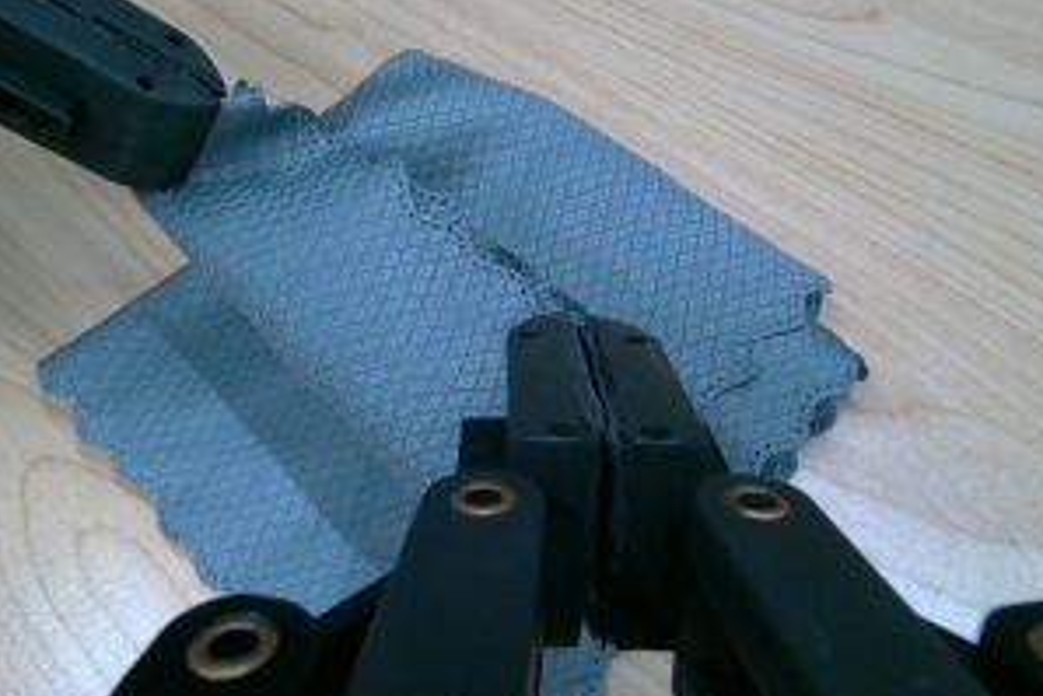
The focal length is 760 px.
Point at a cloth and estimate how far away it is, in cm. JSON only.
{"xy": [425, 215], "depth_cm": 11.9}
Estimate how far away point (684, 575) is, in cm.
7.4
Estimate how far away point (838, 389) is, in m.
0.140
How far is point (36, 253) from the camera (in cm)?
18.5
